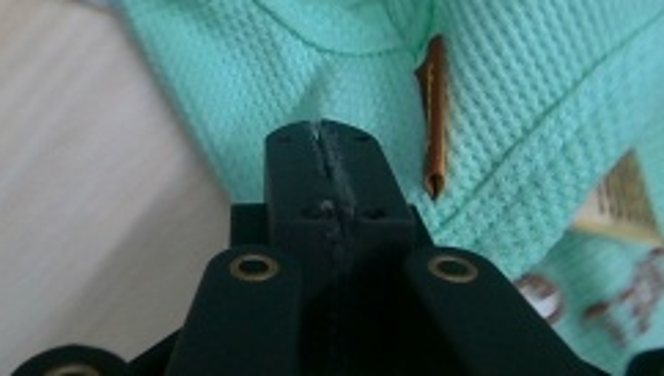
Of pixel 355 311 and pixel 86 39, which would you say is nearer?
pixel 355 311

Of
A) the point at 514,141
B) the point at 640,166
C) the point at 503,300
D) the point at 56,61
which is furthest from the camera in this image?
the point at 640,166

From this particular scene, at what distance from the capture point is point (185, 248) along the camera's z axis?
0.407ft

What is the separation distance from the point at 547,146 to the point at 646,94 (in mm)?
30

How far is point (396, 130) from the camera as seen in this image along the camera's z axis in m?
0.113

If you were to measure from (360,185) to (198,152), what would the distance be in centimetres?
4.9

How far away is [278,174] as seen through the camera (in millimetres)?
89

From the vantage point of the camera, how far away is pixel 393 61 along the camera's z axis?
4.90 inches

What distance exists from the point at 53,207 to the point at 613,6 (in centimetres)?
12.8

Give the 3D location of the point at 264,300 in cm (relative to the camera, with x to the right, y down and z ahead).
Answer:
(-0.8, 1.2, 6.6)

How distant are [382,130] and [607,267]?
0.203ft

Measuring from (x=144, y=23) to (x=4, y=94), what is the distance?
35 millimetres

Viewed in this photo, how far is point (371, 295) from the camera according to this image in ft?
0.264

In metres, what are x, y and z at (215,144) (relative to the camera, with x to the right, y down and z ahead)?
(-0.023, -0.009, 0.117)

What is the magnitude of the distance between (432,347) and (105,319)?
77 millimetres

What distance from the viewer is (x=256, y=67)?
11.6 centimetres

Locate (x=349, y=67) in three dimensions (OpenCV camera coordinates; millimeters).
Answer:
(3, -24, 120)

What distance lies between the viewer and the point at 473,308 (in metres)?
0.066

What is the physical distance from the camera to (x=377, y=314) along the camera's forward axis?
81mm

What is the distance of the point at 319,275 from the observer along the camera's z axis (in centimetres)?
8.0

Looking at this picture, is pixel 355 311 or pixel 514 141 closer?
pixel 355 311

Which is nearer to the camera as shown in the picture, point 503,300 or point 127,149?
point 503,300

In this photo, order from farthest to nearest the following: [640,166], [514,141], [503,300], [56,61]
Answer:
1. [640,166]
2. [56,61]
3. [514,141]
4. [503,300]
